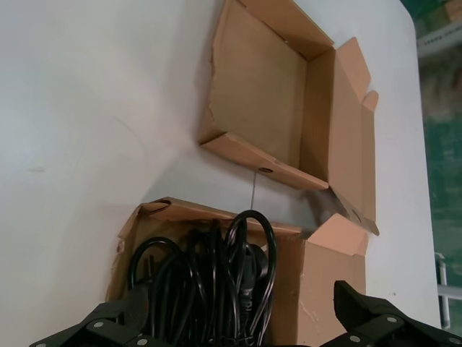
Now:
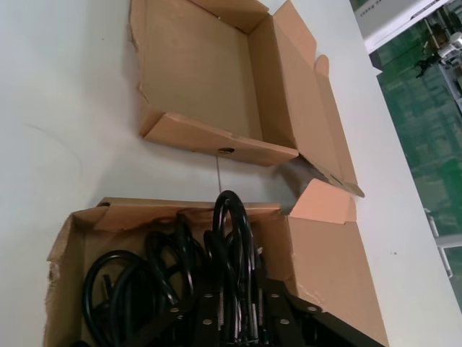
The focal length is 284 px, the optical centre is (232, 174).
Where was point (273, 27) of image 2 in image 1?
[333, 62]
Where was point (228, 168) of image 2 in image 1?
[263, 184]
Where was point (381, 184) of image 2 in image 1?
[398, 226]
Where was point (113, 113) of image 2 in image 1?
[180, 119]
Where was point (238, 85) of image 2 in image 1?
[289, 109]
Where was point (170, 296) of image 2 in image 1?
[199, 286]
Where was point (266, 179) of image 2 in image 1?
[293, 200]
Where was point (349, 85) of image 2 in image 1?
[391, 123]
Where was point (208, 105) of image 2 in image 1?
[258, 123]
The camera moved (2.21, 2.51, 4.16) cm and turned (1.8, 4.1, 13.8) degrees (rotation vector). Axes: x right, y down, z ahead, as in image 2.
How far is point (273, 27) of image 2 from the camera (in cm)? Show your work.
Same point in image 1: (333, 62)
Lens distortion: small
Corrected for the turn = (333, 62) rotated by (-1.8, -4.1, -13.8) degrees = (282, 56)
Parallax in y = 56 - 27 = 29 px
Pixels from centre = 56 - 174 = -118 px
Depth = (focal length * move down - pixels from centre * move ahead) / parallax = (284 * 2.51 - (-118) * 4.16) / 29 = (712.84 - (-490.88)) / 29 = 1203.72 / 29 = 41.5 cm
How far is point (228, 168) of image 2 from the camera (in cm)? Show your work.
Same point in image 1: (263, 184)
Lens distortion: small
Corrected for the turn = (263, 184) rotated by (-1.8, -4.1, -13.8) degrees = (245, 188)
Parallax in y = 188 - 168 = 20 px
Pixels from centre = 188 - 174 = 14 px
Depth = (focal length * move down - pixels from centre * move ahead) / parallax = (284 * 2.51 - 14 * 4.16) / 20 = (712.84 - 58.24) / 20 = 654.6 / 20 = 32.7 cm
